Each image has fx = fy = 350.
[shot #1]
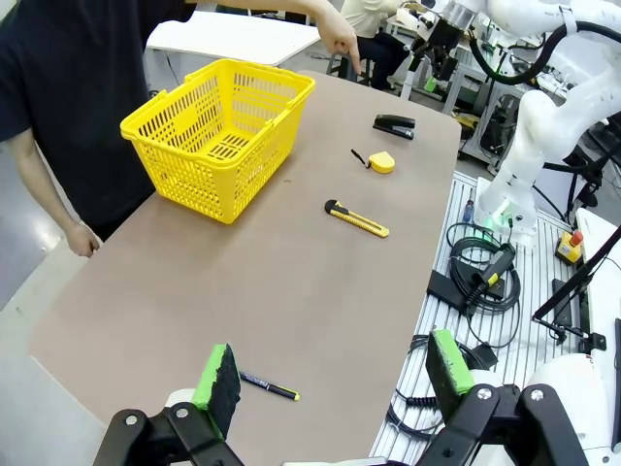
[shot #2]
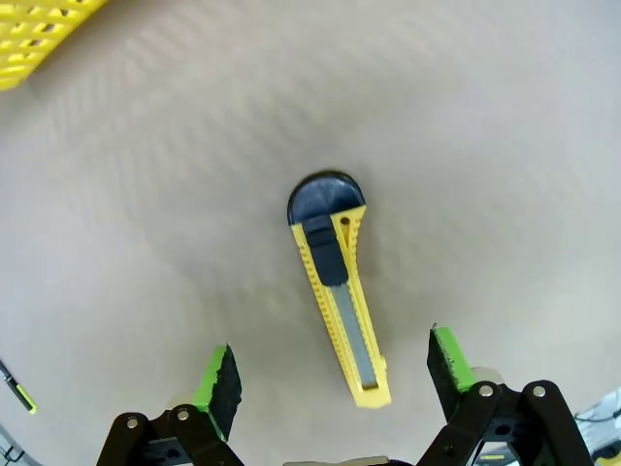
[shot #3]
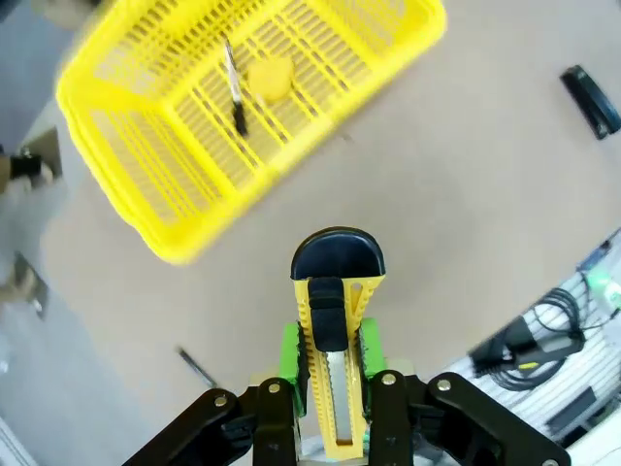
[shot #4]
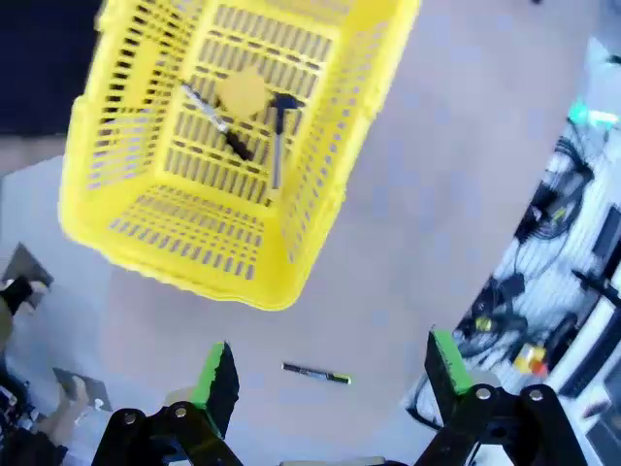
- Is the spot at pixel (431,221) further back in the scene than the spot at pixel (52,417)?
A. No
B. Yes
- A
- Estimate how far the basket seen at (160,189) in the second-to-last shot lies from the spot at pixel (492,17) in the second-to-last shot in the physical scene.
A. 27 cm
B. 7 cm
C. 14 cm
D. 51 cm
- D
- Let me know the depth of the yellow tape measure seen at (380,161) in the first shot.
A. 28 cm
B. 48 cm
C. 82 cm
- C
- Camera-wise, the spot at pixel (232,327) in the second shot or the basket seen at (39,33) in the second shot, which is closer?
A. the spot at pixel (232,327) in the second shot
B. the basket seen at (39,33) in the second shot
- B
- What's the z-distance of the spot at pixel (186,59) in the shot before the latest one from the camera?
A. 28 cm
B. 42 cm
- B
